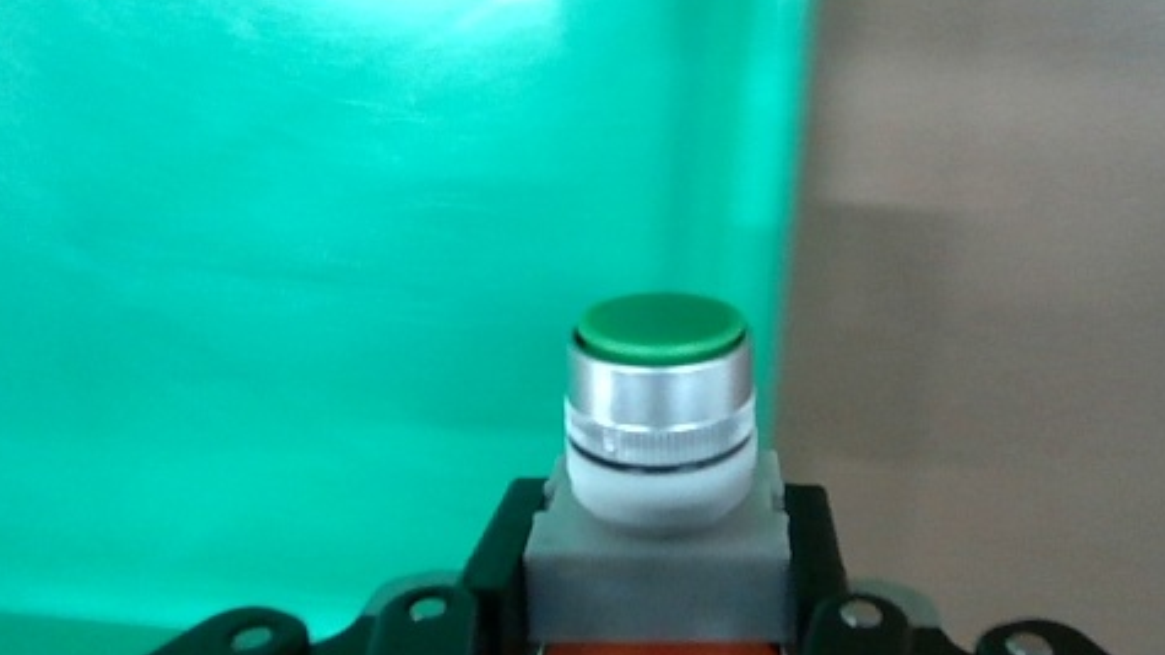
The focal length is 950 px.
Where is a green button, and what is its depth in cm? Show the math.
Position in the image: (638, 327)
Opposite edges: (577, 331), (744, 331)
Span in the image = 744 − 577 = 167 px
Physical span ≈ 2.4 cm
Depth = focal length × physical span ÷ span in the image = 950 × 2.4 ÷ 167 = 13.7 cm
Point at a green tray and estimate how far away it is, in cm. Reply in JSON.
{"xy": [371, 13], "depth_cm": 20.9}
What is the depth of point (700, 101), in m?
0.208
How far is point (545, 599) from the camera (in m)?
0.132
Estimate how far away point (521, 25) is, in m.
0.208
